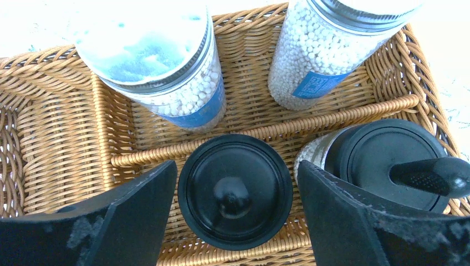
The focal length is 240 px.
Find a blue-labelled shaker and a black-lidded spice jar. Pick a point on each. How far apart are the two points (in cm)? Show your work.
Blue-labelled shaker: at (166, 83), depth ≈ 10.1 cm
Black-lidded spice jar: at (235, 191), depth ≈ 12.3 cm
Offset across the image ≈ 5.8 cm
Depth offset = 12.3 - 10.1 = 2.2 cm
Distance = √(offset across the image² + depth offset²) = √(5.8² + 2.2²) = 6.2 cm
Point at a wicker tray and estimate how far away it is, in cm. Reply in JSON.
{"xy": [50, 128], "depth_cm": 24.2}
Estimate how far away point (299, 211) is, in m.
0.232
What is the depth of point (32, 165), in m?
0.236
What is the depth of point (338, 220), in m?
0.088
